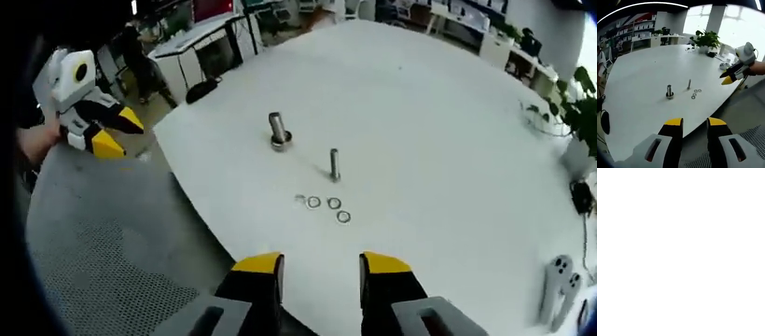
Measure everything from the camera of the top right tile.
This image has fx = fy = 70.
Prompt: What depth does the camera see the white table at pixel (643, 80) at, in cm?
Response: 42.0 centimetres

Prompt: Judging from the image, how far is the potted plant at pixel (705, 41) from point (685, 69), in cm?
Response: 61.5 centimetres

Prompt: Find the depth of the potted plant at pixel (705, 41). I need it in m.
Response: 0.843 metres

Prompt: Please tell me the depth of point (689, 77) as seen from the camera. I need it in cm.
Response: 47.5 centimetres

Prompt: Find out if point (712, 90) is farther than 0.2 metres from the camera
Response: yep

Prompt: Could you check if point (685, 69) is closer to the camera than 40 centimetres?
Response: nope

